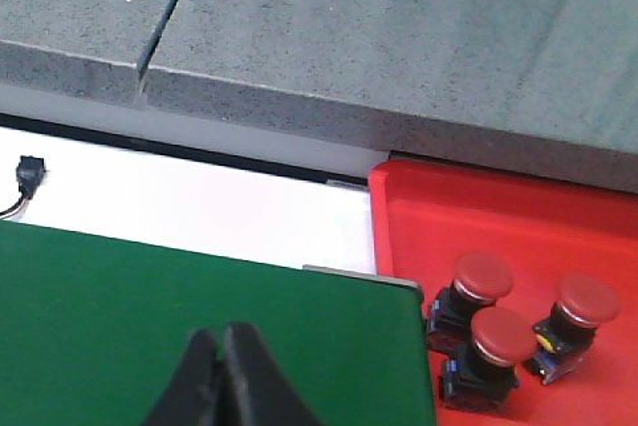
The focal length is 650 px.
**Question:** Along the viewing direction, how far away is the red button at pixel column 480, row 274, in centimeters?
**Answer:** 41.1 centimeters

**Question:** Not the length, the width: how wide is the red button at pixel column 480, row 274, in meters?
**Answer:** 0.035 meters

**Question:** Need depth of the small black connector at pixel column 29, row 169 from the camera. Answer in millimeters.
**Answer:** 532 millimeters

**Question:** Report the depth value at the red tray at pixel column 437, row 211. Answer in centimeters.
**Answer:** 55.7 centimeters

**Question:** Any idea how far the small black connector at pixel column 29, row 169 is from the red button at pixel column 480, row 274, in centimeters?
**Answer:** 35.0 centimeters

